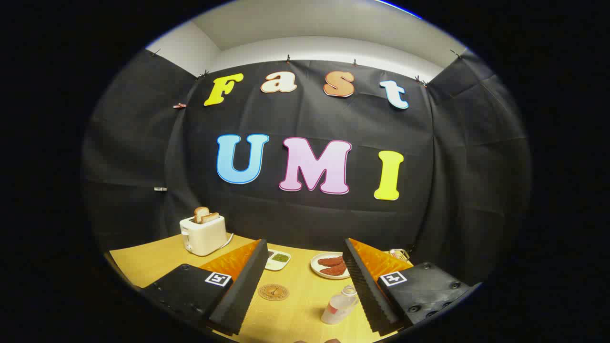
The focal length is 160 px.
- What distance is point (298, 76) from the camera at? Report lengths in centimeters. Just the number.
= 79.5
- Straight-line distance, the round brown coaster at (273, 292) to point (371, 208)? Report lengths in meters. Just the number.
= 0.622
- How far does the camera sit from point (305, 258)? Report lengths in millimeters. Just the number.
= 616
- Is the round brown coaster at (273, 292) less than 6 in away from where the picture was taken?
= no
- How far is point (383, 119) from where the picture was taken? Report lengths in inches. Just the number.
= 29.6
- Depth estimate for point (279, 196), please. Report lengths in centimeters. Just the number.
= 78.1
